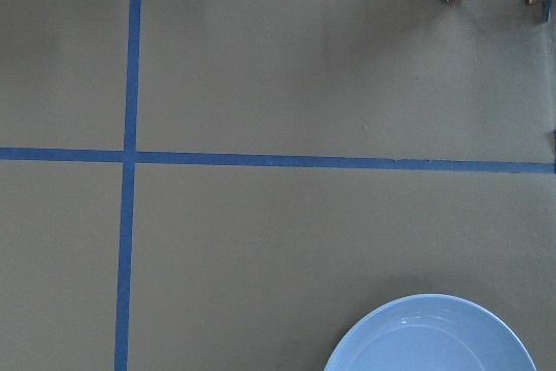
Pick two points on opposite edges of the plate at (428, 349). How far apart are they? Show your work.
Physical size ≈ 15.2 cm
Edge pixels: (335, 350), (525, 350)
Apparent size = 525 − 335 = 190 px
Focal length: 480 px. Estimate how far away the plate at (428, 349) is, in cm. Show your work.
Depth = focal length × physical size / apparent size = 480 × 15.2 / 190 = 38.4 cm
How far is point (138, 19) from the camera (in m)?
0.419
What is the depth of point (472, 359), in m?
0.404
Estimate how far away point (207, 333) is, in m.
0.391
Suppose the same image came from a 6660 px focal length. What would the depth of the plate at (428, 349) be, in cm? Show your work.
Depth = focal length × physical size / apparent size = 6660 × 15.2 / 190 = 532.8 cm
